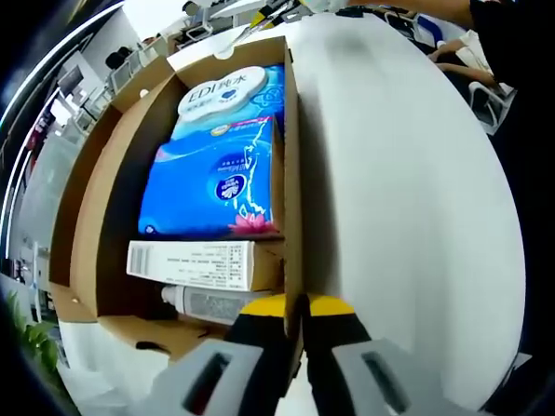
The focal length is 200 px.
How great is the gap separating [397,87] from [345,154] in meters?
0.173

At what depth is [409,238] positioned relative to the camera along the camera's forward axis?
14.5cm

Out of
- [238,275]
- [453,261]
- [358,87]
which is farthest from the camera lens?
[358,87]

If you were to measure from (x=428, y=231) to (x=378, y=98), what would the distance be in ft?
0.619

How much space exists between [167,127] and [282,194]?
0.172m

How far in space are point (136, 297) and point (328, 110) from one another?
0.991 feet

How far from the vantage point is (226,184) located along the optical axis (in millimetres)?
135

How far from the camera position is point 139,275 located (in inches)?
4.59

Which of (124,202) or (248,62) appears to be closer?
(124,202)

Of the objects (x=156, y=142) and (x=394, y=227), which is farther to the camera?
(x=156, y=142)

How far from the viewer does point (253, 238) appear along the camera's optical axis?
0.140 meters

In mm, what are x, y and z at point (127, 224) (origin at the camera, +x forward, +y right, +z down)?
(146, -143, 15)

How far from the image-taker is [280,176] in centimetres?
14.6

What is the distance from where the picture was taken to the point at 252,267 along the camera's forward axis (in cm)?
10.6

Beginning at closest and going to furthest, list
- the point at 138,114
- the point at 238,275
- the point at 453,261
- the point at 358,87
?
the point at 238,275 → the point at 453,261 → the point at 138,114 → the point at 358,87

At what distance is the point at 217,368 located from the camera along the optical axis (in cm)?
4.9

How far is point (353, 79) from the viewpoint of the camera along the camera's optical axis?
0.239 meters

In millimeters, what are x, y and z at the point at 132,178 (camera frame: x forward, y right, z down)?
(156, -145, -30)

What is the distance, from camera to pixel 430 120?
185 millimetres

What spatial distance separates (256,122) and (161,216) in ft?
0.362

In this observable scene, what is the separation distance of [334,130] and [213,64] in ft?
0.579

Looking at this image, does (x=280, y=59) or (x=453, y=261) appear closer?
(x=453, y=261)

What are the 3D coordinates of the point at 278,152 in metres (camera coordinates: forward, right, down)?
(0.152, 0.001, -0.044)
